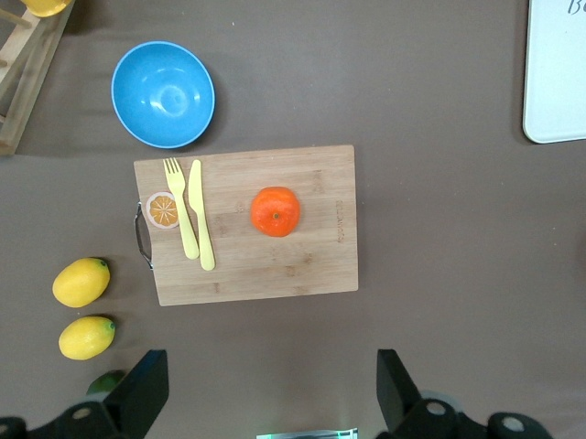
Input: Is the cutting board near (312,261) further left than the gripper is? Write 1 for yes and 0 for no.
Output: 0
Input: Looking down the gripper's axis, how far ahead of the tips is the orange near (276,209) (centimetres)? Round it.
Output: 33
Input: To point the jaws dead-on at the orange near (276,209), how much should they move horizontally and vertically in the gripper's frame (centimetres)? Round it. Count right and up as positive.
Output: [-2, 5]
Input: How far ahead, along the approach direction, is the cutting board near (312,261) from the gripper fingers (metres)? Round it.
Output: 0.41
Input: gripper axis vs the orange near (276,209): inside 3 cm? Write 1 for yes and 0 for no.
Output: 0
